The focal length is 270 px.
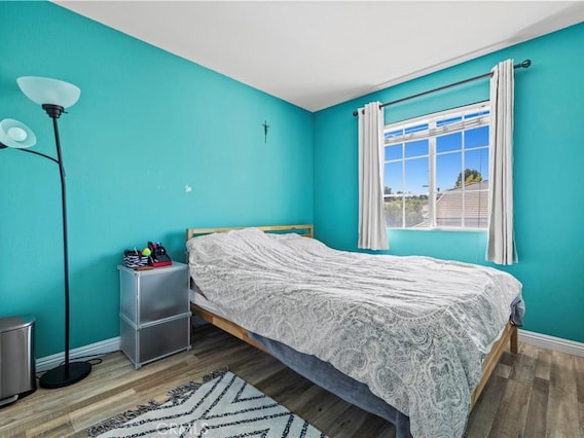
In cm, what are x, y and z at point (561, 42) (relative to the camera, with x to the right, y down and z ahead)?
(230, -150, 220)

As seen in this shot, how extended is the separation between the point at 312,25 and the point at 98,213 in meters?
2.35

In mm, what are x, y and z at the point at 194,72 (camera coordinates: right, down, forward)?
(-998, -1518, 2859)

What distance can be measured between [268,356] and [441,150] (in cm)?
278

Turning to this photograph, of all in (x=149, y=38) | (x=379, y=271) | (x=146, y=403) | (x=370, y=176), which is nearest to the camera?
(x=146, y=403)

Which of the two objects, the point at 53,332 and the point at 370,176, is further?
the point at 370,176

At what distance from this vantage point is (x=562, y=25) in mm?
2167

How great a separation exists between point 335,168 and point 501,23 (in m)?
2.26

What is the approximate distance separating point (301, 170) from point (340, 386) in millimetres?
3161

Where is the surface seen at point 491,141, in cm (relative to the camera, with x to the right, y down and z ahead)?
(189, -73, 248)

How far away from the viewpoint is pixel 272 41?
249 cm

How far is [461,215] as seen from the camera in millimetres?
2826

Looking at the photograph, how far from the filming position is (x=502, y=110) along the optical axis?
94.9 inches

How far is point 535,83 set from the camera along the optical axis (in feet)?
7.62

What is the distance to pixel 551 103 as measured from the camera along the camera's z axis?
225 cm

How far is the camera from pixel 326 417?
150 cm

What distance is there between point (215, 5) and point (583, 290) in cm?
370

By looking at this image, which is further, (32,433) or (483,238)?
(483,238)

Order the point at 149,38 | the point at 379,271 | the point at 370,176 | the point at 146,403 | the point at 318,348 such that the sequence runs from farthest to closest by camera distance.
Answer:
the point at 370,176 → the point at 149,38 → the point at 379,271 → the point at 146,403 → the point at 318,348

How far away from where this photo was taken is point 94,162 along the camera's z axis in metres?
2.27

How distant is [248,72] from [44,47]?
1.69 metres

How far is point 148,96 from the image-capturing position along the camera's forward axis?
8.37ft

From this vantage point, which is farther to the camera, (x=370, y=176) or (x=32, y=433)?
(x=370, y=176)
